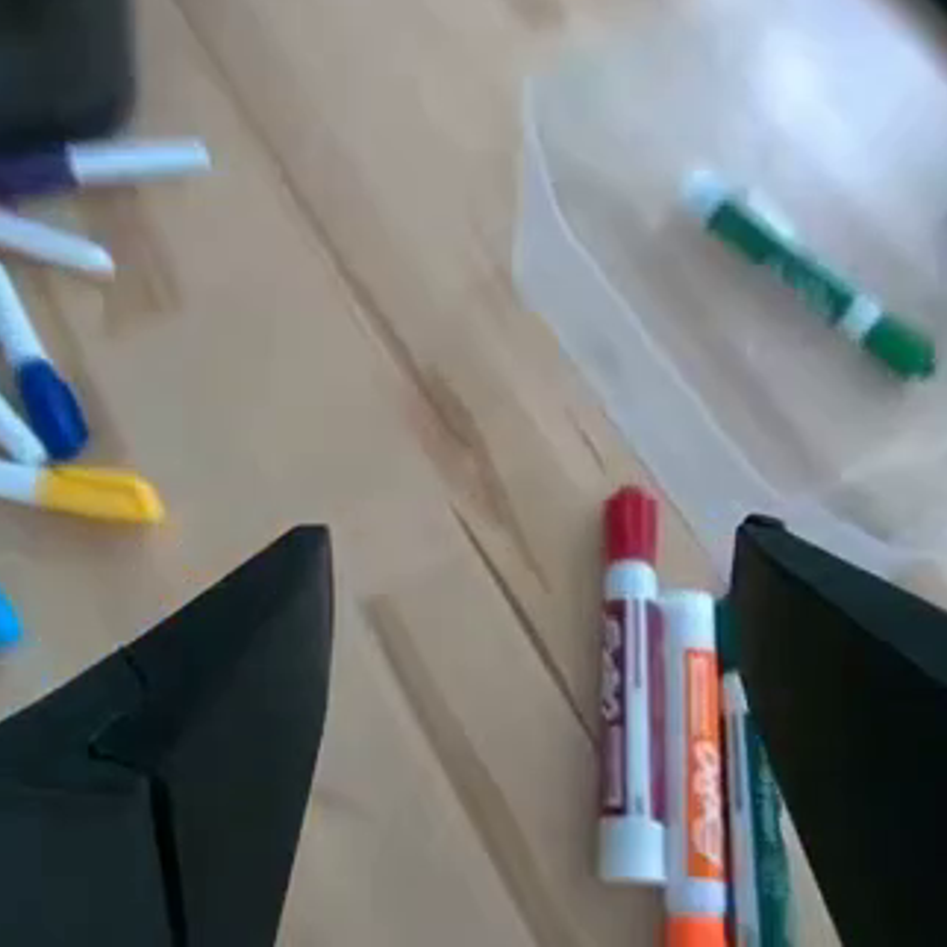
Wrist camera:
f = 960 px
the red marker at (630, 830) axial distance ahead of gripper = 112 mm
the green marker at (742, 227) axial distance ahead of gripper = 290 mm
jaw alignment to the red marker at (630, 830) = 37 mm right, 148 mm down
